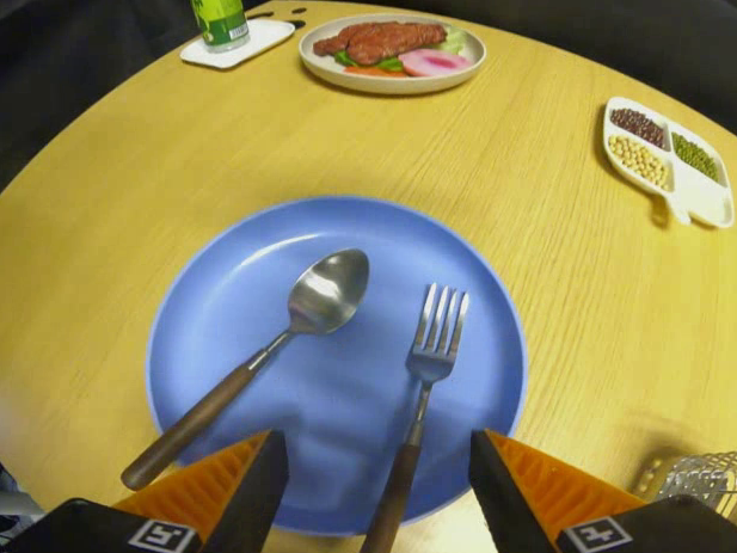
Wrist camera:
From this vantage point, how far off is the table at (x=566, y=204)?
0.269 metres
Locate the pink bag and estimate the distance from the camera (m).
pink bag not found
Estimate the camera's range to point (x=145, y=272).
0.246 metres
Give the pixel coordinates of a divided white dish.
(x=679, y=191)
Which one is closer up, point (x=481, y=167) or point (x=245, y=367)?
point (x=245, y=367)
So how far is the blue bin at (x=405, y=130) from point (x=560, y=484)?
blue bin not visible
